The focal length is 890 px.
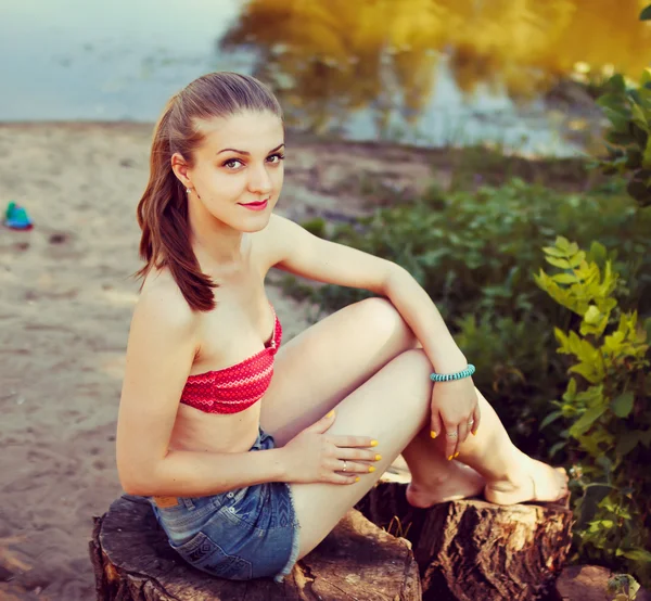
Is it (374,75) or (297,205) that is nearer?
(297,205)

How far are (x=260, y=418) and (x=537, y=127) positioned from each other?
22.1 feet

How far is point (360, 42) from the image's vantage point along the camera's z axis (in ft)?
33.0

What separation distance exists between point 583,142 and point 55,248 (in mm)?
5075

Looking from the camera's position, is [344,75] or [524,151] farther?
[344,75]

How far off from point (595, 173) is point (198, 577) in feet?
18.5

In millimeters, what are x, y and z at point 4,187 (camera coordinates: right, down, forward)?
(-2074, -733, 5754)

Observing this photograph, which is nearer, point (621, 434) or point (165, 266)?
point (165, 266)

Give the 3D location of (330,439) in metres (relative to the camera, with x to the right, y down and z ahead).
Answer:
(0.01, 0.33, 2.13)

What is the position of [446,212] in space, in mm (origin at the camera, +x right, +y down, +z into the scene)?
(732, -535, 5383)

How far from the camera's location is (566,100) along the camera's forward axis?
927 cm

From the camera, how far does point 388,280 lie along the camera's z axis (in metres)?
2.44

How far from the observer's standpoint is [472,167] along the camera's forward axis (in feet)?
22.7

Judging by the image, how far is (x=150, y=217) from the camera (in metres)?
1.99

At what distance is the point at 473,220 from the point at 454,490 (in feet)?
8.71

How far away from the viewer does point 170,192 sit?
1990 mm

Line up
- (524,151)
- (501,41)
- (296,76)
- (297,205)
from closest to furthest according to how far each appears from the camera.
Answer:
(297,205), (524,151), (296,76), (501,41)

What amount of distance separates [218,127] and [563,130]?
710 centimetres

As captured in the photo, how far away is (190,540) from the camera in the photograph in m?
2.05

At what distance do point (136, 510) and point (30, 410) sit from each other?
4.70ft

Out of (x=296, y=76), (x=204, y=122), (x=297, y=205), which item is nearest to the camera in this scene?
(x=204, y=122)

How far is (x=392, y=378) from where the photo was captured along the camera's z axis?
7.45 feet

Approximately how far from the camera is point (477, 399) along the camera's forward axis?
7.57 feet
